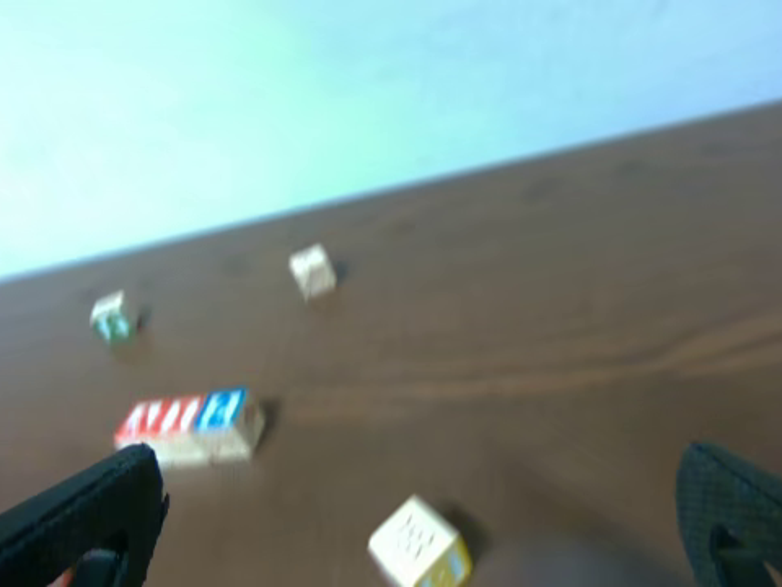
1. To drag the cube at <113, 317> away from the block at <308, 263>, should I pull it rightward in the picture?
No.
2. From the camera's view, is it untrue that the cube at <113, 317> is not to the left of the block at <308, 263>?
Yes.
